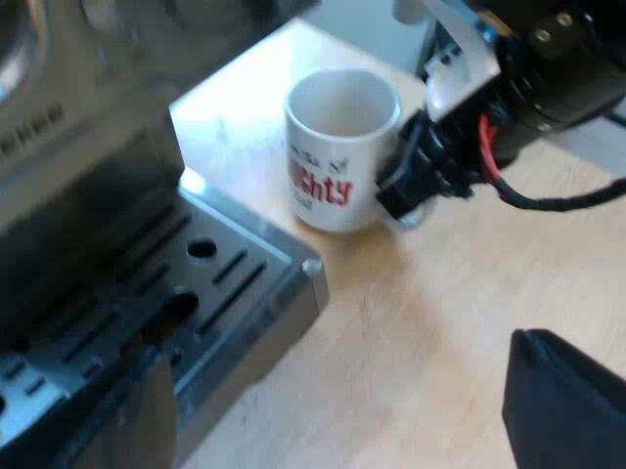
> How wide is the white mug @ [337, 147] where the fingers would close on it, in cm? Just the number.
7.4
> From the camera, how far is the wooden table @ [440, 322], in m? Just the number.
0.437
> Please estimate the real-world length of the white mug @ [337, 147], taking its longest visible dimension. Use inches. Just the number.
4.8
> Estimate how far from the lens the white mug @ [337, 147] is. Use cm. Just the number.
38.4
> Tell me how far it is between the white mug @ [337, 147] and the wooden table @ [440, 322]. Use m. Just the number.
0.153
